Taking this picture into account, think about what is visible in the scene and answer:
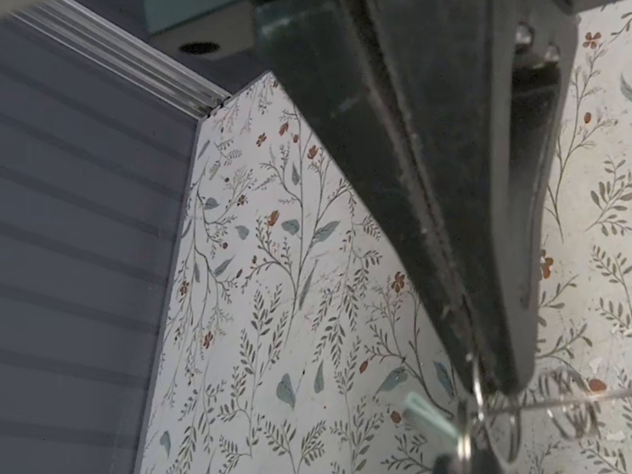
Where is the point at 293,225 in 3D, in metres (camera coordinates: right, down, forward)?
(-0.016, -0.013, 0.591)

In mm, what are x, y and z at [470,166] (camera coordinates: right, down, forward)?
(25, -11, 90)

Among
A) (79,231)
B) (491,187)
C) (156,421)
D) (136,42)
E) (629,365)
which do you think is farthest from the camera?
(136,42)

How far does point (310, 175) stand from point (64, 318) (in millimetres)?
293

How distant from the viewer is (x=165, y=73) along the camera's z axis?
845 mm

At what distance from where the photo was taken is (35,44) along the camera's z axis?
0.762 meters

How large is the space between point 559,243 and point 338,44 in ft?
1.001

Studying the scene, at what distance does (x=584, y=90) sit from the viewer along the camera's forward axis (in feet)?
1.217

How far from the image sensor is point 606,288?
32.1cm

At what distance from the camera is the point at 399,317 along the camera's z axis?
0.443 m

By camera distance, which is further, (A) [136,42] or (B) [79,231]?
(A) [136,42]

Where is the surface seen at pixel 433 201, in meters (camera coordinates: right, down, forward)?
(0.020, -0.006, 0.096)

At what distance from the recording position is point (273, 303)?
57.2 centimetres

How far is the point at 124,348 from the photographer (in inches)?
28.52

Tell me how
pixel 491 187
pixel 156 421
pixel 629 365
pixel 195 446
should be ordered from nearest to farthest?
pixel 491 187
pixel 629 365
pixel 195 446
pixel 156 421

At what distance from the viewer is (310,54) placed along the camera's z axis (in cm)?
9.7

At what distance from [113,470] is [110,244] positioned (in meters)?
0.225

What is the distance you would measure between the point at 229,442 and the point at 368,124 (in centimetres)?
49.3

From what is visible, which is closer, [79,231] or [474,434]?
[474,434]

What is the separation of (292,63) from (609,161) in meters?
0.310

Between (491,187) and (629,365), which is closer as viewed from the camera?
(491,187)

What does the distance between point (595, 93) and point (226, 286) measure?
41.6cm

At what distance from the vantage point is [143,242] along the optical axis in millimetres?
778
